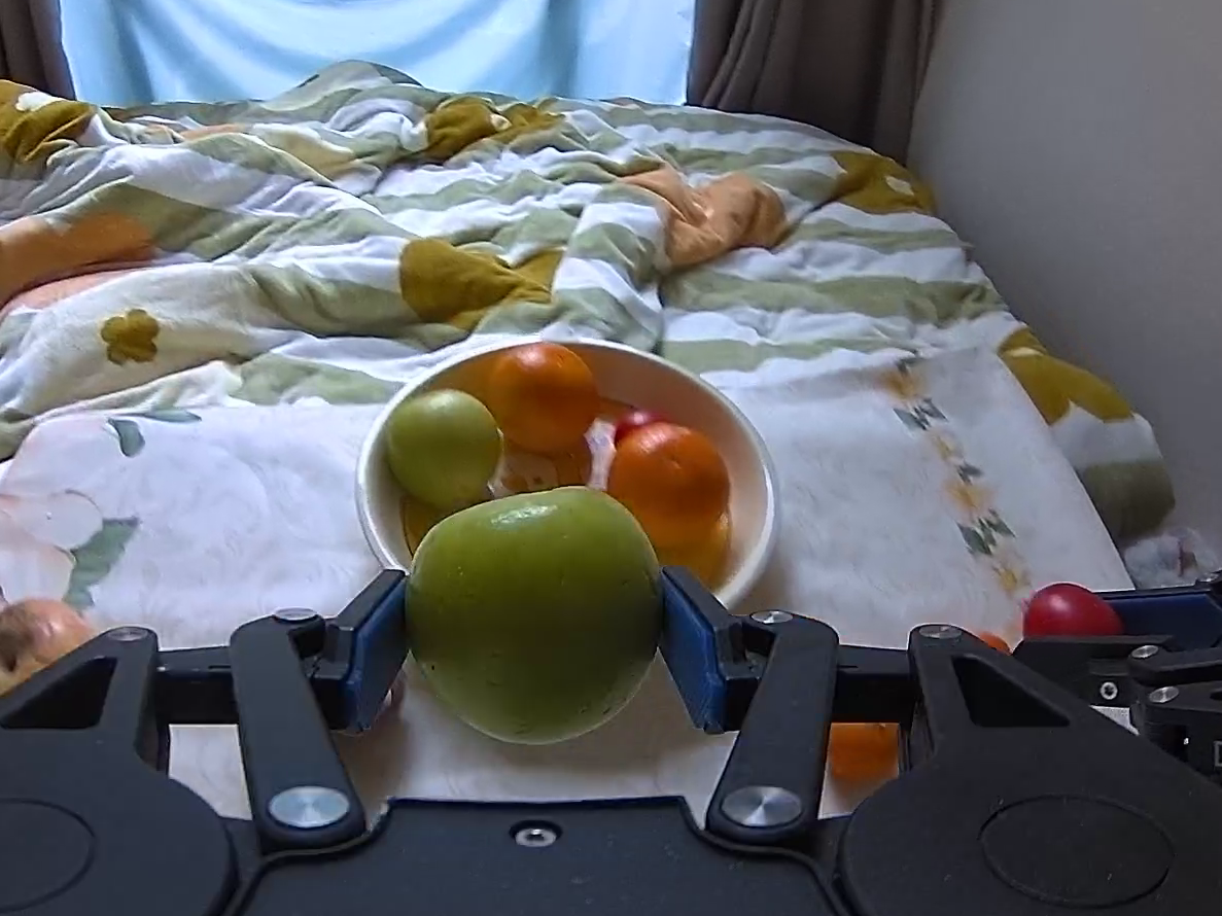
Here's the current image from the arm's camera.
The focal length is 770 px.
Prompt: Along the viewing direction, how far away is the white bowl at (635, 377)?
Response: 17 inches.

Prompt: Along the viewing direction, how far away is the green apple at (532, 600)?
Response: 5 inches.

Prompt: With the gripper opened to 0.8 inches, will the green apple at (532, 600) fit between the fingers?
Response: No.

